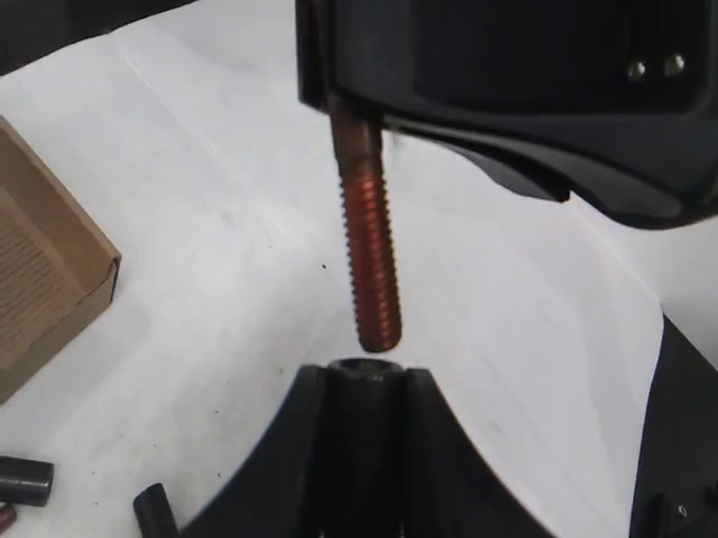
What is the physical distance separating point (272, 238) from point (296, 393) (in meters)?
0.311

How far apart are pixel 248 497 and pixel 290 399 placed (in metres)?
0.025

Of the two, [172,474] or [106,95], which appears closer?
[172,474]

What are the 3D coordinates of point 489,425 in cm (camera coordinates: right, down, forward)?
(9.4, 13.0, 40.3)

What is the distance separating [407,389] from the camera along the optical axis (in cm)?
10.7

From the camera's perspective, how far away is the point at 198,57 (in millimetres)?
486

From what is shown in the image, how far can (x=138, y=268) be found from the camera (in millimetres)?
351

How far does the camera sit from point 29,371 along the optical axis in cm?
28.4

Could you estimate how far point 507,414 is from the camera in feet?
1.363

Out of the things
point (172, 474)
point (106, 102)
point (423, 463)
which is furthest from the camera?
point (106, 102)

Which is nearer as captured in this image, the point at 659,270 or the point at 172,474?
the point at 172,474

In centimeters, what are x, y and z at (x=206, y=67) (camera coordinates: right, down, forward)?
(-13.3, -15.5, 48.4)

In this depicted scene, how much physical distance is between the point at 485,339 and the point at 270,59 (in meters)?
0.323

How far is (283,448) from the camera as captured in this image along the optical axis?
0.285 feet

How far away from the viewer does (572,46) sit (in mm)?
95

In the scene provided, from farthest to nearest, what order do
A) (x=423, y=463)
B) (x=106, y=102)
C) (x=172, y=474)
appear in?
1. (x=106, y=102)
2. (x=172, y=474)
3. (x=423, y=463)

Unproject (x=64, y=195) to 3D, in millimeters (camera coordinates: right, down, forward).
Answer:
(-165, -28, 312)

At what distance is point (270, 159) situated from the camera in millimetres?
453

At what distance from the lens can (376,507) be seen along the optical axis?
102 millimetres

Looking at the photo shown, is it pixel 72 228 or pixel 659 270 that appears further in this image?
pixel 659 270

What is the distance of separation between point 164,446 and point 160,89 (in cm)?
28.1

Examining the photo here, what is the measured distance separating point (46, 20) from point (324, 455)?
1.502ft

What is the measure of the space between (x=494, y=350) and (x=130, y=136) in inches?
12.65
